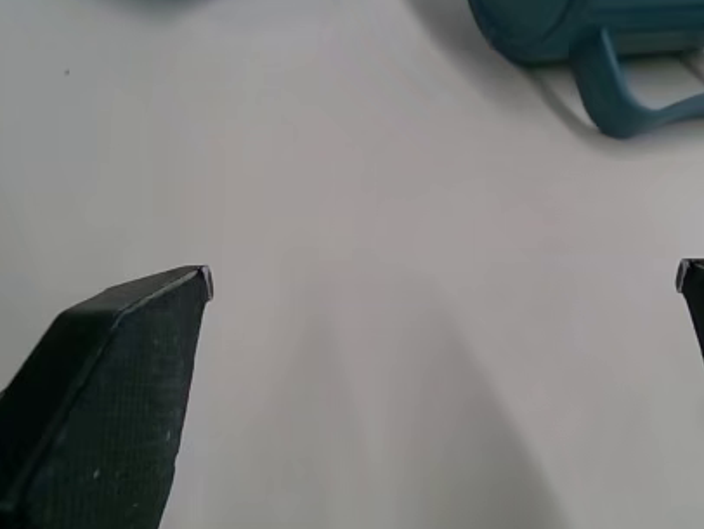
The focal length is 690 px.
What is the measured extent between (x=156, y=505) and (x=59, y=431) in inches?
0.97

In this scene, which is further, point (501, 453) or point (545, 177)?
point (545, 177)

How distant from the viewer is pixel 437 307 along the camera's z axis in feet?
0.52

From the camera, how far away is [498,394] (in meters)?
0.15

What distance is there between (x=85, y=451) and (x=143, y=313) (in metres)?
0.02

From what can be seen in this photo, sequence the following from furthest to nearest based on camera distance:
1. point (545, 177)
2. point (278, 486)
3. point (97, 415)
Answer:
1. point (545, 177)
2. point (278, 486)
3. point (97, 415)

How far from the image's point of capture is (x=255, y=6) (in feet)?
0.76

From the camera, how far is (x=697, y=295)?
0.09 m

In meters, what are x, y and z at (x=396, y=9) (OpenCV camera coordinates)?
(0.016, -0.093, 0.245)

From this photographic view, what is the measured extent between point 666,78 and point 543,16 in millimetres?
68

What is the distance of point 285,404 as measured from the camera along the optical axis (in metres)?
0.14

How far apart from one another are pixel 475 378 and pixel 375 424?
0.082 feet

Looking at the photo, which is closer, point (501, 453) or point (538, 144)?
point (501, 453)

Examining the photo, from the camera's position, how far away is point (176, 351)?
3.60 inches

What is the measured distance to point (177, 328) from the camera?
9.3cm

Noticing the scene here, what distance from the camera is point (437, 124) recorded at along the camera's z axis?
0.21 metres

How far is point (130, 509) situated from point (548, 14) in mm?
183

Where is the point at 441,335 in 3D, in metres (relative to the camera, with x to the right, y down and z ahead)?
(0.020, 0.016, 0.155)

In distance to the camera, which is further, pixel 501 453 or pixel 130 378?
pixel 501 453

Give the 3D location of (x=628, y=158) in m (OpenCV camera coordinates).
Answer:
(0.089, -0.034, 0.211)

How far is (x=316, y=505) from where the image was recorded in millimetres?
130

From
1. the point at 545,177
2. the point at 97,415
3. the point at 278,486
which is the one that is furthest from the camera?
the point at 545,177
